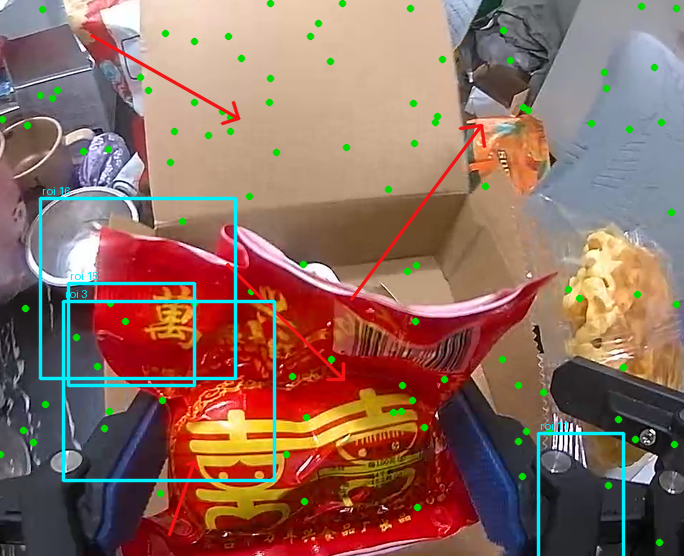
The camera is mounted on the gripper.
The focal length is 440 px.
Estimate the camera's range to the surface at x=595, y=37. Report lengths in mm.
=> The z-distance from the camera to the surface at x=595, y=37 is 1178 mm.
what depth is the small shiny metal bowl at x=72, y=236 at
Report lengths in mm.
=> In this image, the depth of the small shiny metal bowl at x=72, y=236 is roughly 325 mm.
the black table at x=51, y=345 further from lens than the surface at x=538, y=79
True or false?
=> false
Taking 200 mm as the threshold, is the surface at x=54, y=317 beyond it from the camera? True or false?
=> true
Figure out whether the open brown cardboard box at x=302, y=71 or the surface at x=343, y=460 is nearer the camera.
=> For the surface at x=343, y=460 versus the open brown cardboard box at x=302, y=71, closer to the camera is the surface at x=343, y=460.
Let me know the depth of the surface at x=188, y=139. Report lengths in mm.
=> The surface at x=188, y=139 appears at a camera distance of 259 mm.
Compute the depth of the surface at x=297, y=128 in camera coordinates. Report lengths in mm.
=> Measured from the camera, the surface at x=297, y=128 is 277 mm away.
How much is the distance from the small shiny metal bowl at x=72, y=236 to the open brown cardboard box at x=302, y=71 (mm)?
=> The distance of the small shiny metal bowl at x=72, y=236 from the open brown cardboard box at x=302, y=71 is about 236 mm.
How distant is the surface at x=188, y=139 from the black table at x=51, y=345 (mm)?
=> The straight-line distance between the black table at x=51, y=345 and the surface at x=188, y=139 is 202 mm.
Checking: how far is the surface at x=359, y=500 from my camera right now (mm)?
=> The distance from the camera to the surface at x=359, y=500 is 99 mm.
